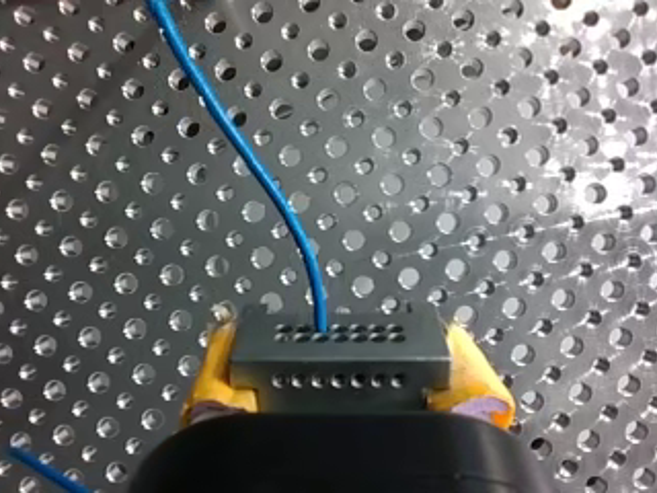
the grey connector block located at (x=339, y=358) vs the spot at (x=446, y=105) closest	grey connector block located at (x=339, y=358)
closer: the spot at (x=302, y=268) or the spot at (x=216, y=430)	spot at (x=216, y=430)
spatial distance the grey connector block located at (x=339, y=358) to the spot at (x=216, y=430) (centimeters)	3.6
the spot at (x=79, y=120) to the spot at (x=391, y=85) straight line (centimeters)	13.3
distance between the spot at (x=446, y=105) and the spot at (x=366, y=298) (centimeters)	8.7
